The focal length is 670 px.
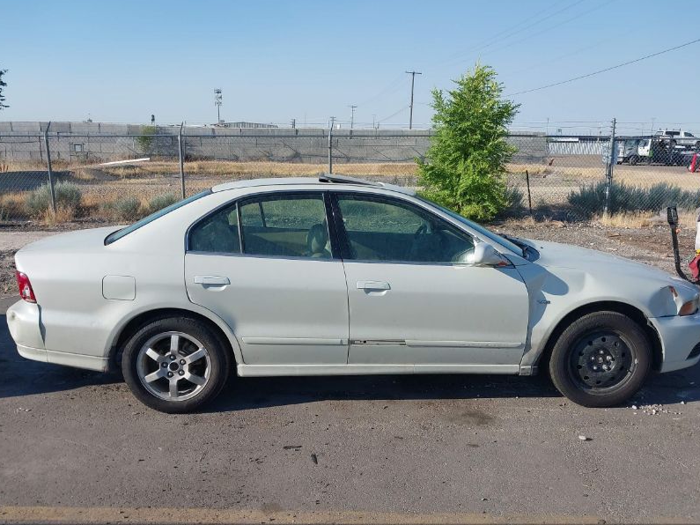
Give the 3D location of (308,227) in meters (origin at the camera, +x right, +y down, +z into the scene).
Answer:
(-0.30, -0.25, 4.88)

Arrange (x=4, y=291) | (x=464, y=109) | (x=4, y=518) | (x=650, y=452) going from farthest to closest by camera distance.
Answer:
(x=464, y=109) → (x=4, y=291) → (x=650, y=452) → (x=4, y=518)

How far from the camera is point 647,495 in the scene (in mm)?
3741

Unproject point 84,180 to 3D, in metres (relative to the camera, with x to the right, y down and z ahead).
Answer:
(-11.61, -3.61, 29.21)

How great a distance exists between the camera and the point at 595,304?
4.78 metres

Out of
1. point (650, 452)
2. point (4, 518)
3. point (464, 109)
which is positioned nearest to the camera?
point (4, 518)

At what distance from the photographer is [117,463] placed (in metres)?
4.01

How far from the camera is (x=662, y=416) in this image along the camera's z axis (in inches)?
190

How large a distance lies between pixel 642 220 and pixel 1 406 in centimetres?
1268

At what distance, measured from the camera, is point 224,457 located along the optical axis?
4.10m

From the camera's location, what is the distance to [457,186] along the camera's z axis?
45.0 ft

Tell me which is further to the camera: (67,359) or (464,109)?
(464,109)

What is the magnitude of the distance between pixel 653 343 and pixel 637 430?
2.28ft

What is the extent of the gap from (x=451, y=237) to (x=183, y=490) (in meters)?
2.44

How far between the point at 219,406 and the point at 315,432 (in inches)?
32.0

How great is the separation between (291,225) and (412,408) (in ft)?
5.29

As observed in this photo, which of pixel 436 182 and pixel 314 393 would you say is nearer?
pixel 314 393

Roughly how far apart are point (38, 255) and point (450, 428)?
10.2 feet

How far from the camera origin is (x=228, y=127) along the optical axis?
53670 millimetres

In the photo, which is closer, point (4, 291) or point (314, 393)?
point (314, 393)

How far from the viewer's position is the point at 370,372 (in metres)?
4.73

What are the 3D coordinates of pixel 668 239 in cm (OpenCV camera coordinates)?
(589, -43, 1233)

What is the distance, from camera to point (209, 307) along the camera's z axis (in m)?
4.53
